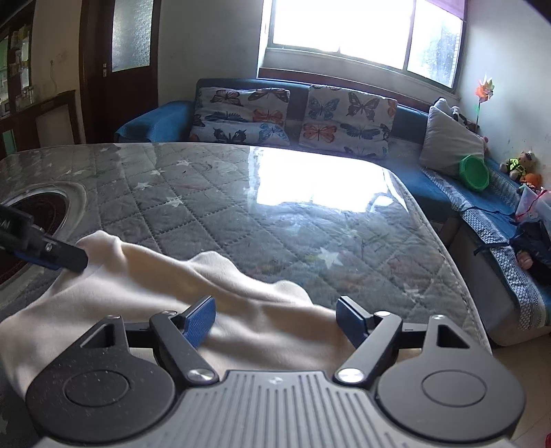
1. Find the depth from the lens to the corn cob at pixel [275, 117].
The camera can't see the corn cob from here.
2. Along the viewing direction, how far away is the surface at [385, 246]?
About 0.26 metres.
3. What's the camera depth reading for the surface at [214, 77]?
About 1.56 metres.
